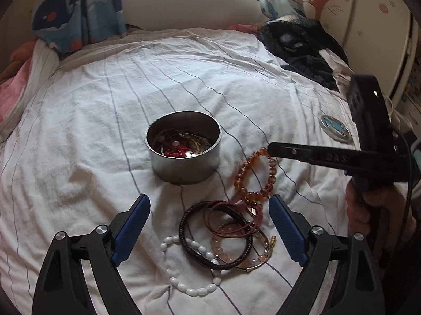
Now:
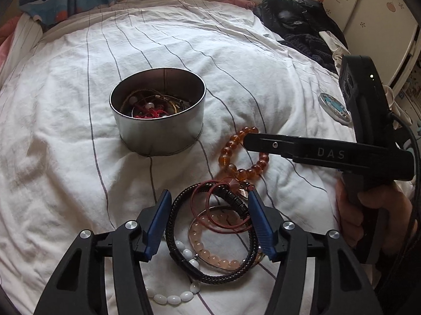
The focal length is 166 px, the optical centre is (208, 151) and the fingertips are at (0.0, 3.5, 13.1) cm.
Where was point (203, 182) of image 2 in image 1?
[213, 201]
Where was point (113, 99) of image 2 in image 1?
[147, 139]
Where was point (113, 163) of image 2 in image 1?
[152, 191]
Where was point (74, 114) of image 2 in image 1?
[111, 149]
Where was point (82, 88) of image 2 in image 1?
[113, 124]
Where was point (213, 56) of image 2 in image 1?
[224, 93]
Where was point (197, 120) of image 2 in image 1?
[215, 155]
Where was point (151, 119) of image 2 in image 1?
[181, 159]
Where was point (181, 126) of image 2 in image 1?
[204, 161]
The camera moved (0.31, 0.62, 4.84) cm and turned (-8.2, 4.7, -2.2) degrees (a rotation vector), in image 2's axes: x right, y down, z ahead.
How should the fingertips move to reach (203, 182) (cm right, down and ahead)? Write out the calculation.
Same point in image 1: (213, 201)
Lens distortion: small
With the camera's turn undone = (213, 201) rotated by (8.2, -4.7, 2.2) degrees = (198, 176)
Shift in y = 176 - 182 = -6 px, too small to triangulate
Depth ~ 13.5 cm
Right of the camera = (x - centre x) * depth / focal length = (203 - 208) * 13.5 / 166 = -0.4 cm
Down from the camera = (y - centre y) * depth / focal length = (182 - 151) * 13.5 / 166 = 2.5 cm
From the fingertips = (right, down, depth) - fingertips = (-0.4, 2.5, 13.5) - (0.0, 3.5, 13.1) = (-0.4, -1.0, 0.4) cm
Would the fingertips close on that exact spot? maybe
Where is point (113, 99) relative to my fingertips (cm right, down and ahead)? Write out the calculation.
Same point in image 1: (147, 139)
Lens distortion: too large to triangulate
Depth ~ 14.1 cm
Right of the camera ~ -9.5 cm
Down from the camera ~ -5.3 cm
From the fingertips = (right, down, depth) - fingertips = (-9.5, -5.3, 14.1) - (0.0, 3.5, 13.1) = (-9.5, -8.8, 1.0) cm
Would the fingertips close on that exact spot? no
